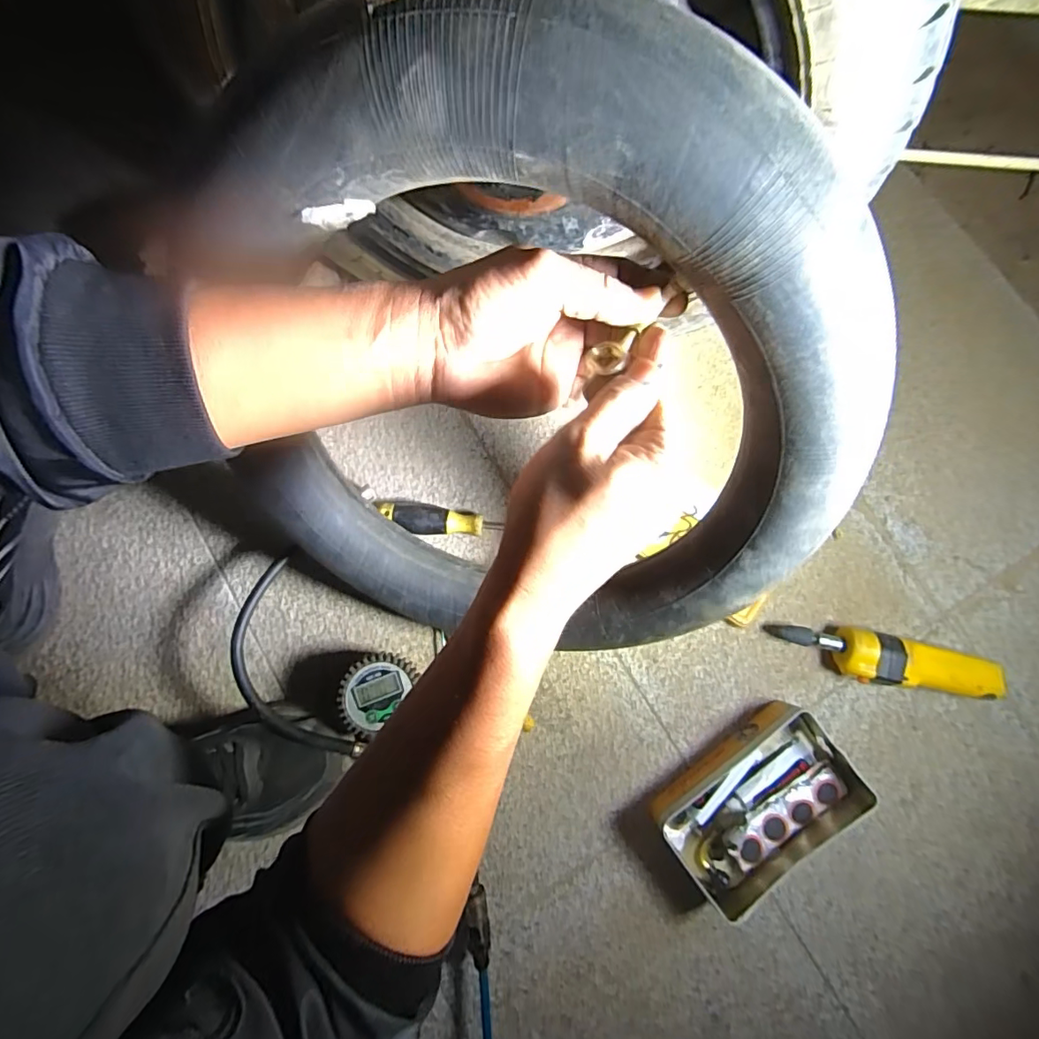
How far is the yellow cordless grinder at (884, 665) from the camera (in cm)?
47.9
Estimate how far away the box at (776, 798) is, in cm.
45.8
